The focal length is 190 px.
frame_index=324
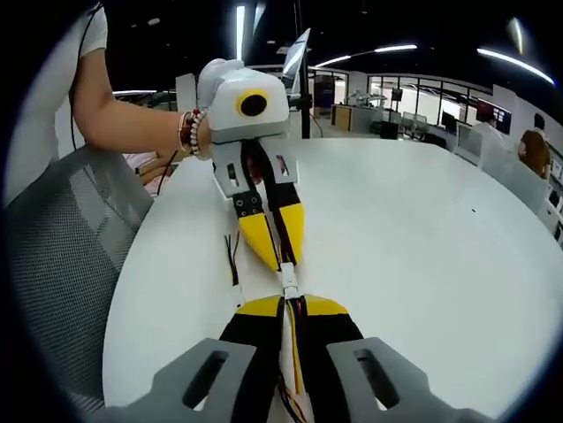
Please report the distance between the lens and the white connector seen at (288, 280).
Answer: 13.9 cm
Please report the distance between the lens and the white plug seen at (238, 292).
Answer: 15.1 cm
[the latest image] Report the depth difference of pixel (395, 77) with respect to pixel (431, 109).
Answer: 56.9 cm
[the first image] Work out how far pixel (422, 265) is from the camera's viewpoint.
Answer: 15.4 cm
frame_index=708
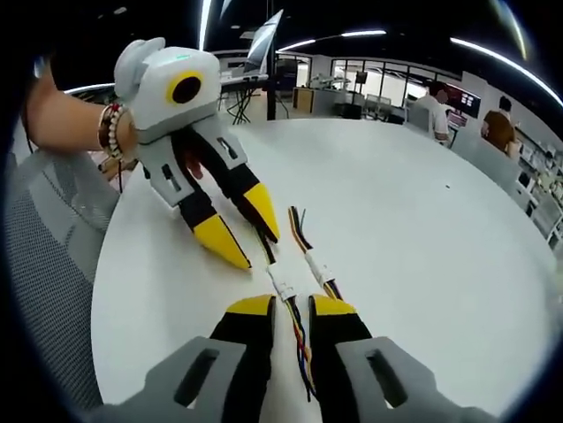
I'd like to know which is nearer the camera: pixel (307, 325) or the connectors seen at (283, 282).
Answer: pixel (307, 325)
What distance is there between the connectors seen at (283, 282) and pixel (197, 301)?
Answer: 7.0 cm
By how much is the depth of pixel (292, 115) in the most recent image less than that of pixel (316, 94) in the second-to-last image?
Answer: 85.6 cm
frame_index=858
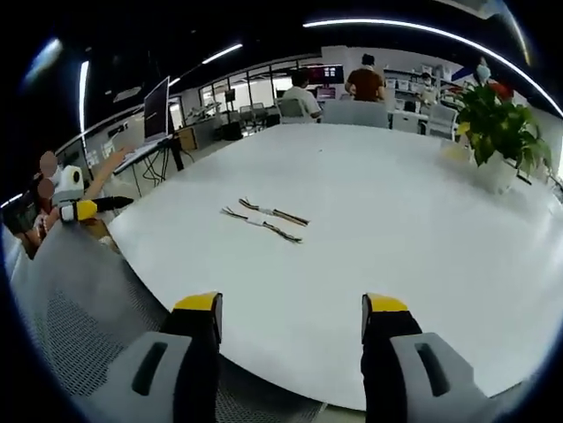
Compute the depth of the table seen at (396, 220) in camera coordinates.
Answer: 26.8 cm
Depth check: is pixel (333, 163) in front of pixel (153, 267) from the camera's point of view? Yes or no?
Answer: no
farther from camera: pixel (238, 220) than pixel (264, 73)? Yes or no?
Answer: no
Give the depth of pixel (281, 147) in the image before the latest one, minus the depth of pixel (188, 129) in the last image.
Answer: -396.8 cm
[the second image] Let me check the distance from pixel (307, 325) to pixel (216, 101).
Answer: 18.6 cm
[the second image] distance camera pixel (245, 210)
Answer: 15.9 cm
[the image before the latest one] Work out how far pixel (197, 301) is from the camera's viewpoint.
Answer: 12.2 cm
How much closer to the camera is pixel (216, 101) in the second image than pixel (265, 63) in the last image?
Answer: 459.0 cm
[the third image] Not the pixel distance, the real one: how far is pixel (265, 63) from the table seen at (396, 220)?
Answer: 665.8 cm
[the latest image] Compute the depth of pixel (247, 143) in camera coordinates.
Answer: 85.1 cm
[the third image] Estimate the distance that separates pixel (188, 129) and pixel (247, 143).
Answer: 463.8 cm
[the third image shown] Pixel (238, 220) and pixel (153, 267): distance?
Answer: 17.6 cm
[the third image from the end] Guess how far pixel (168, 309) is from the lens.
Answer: 13.0 cm
